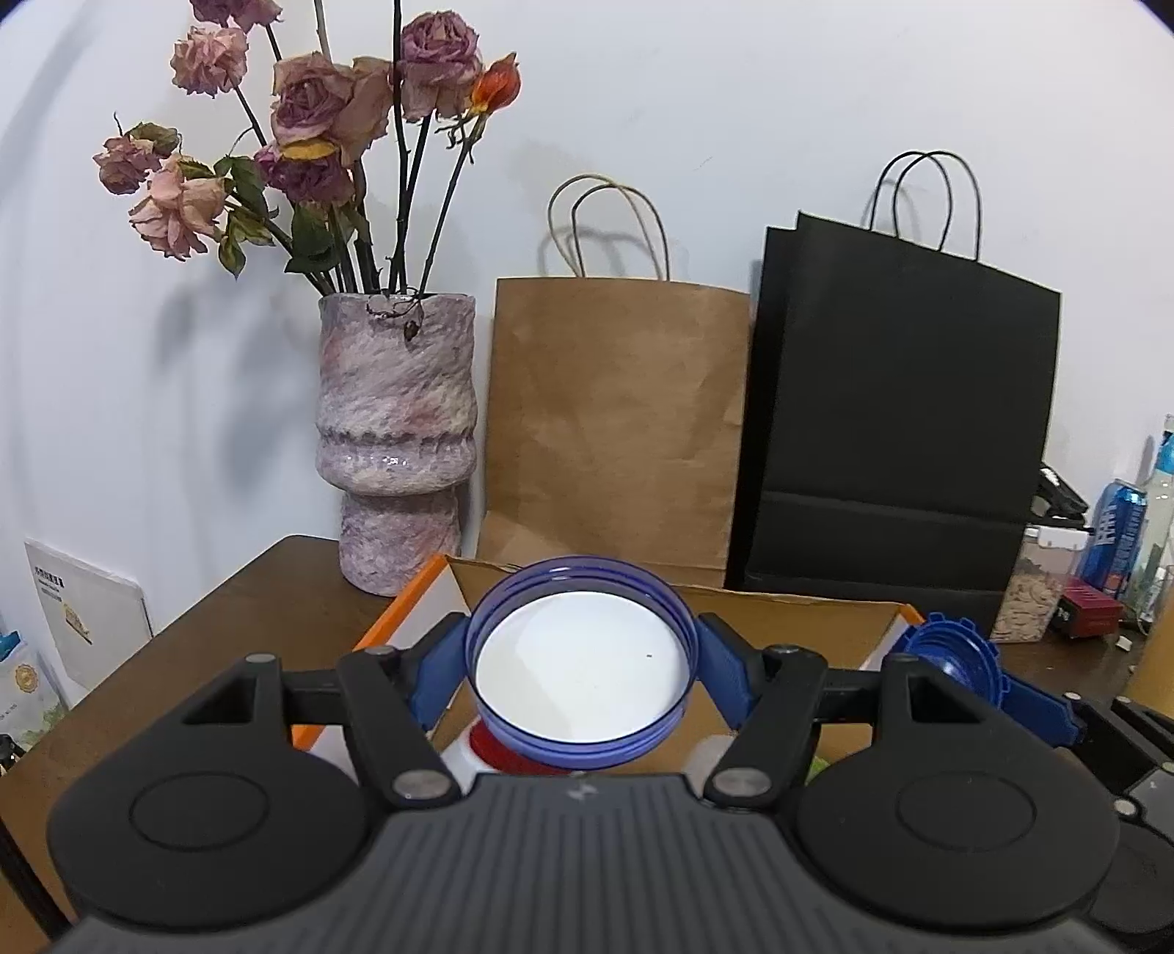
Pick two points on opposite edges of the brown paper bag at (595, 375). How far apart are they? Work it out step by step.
Real size: about 20.3 cm
Endpoints: (491, 366), (743, 388)
Apparent size = sqrt((743 - 491)^2 + (388 - 366)^2) = 253 px
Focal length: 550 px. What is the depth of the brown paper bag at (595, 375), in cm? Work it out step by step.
Distance from the camera = focal length * real size / apparent size = 550 * 20.3 / 253 = 44.1 cm
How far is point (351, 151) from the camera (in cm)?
26.0
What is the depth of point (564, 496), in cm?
43.2
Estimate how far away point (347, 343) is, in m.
0.35
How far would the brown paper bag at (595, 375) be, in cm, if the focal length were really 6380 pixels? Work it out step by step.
Distance from the camera = focal length * real size / apparent size = 6380 * 20.3 / 253 = 511.9 cm
